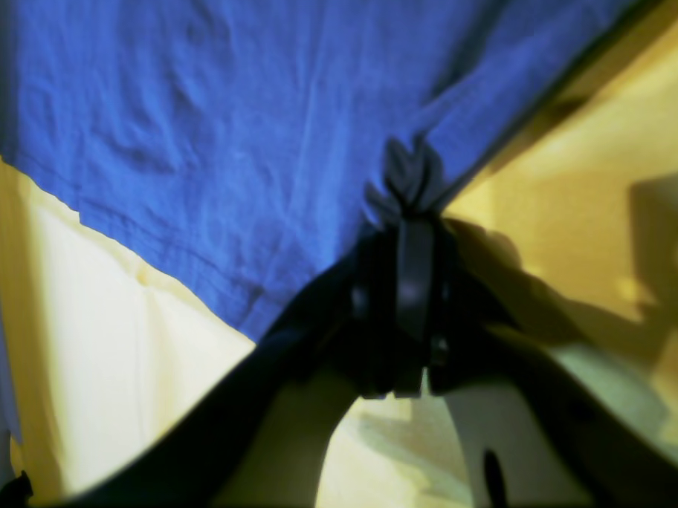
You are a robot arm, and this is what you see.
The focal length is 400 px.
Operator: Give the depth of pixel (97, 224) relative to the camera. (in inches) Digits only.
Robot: 8.3
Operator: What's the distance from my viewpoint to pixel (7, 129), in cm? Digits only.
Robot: 25.0
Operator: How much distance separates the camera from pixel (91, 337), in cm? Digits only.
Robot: 25.6
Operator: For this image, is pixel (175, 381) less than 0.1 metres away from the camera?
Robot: Nope
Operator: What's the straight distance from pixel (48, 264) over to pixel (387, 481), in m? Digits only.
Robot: 0.240
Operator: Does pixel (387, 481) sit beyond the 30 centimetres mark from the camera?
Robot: Nope
